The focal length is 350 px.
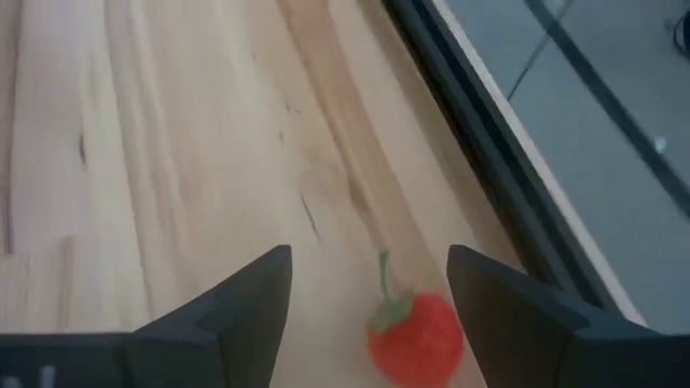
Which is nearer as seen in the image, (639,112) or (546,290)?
(546,290)

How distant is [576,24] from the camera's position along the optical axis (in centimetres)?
136.4

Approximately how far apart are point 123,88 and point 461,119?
0.660ft

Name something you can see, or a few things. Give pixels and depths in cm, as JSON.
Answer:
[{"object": "red toy strawberry", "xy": [417, 336], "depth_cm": 13.1}]

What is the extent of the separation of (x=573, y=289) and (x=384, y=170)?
0.346ft

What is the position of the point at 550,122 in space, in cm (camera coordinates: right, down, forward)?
(72.2, -25.3, 120.0)

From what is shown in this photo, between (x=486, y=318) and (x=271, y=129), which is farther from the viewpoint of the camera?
(x=271, y=129)

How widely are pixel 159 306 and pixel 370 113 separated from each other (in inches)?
5.90

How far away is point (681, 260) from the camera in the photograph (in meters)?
1.03

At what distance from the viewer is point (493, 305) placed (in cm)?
8.1

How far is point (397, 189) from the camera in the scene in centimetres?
18.8

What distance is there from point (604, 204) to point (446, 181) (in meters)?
1.19

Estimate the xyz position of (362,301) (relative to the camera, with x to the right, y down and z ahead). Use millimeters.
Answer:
(10, 51, 167)

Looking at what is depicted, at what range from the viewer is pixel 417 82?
0.21m

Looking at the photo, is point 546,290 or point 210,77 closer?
point 546,290

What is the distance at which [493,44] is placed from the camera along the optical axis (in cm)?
129.9

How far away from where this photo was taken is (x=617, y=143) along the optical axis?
3.837 ft

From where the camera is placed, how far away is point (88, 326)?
162 mm
